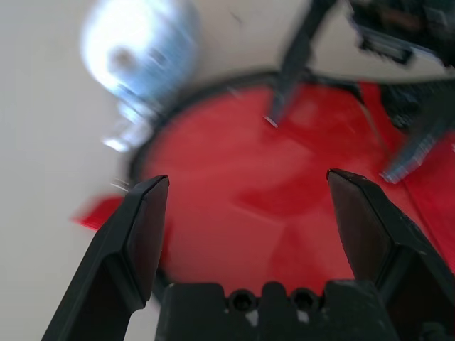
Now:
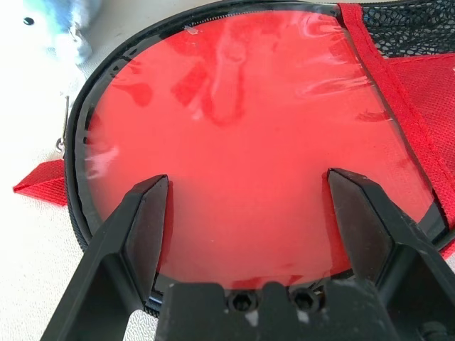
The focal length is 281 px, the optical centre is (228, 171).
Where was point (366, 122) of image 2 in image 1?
hidden
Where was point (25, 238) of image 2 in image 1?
hidden
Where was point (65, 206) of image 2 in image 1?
hidden
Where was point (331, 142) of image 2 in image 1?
hidden
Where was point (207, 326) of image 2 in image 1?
on the gripper
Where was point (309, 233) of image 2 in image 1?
hidden
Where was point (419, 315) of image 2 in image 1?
on the gripper
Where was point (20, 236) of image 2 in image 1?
hidden
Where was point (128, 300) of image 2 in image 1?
on the gripper
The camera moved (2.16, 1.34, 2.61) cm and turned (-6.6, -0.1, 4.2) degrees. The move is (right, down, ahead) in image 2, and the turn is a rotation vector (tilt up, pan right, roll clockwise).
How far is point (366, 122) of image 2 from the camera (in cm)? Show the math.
Same point in image 1: hidden, so can't triangulate
Depth: about 13.9 cm
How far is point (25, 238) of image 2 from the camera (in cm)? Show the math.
Same point in image 1: hidden, so can't triangulate
Depth: about 12.6 cm
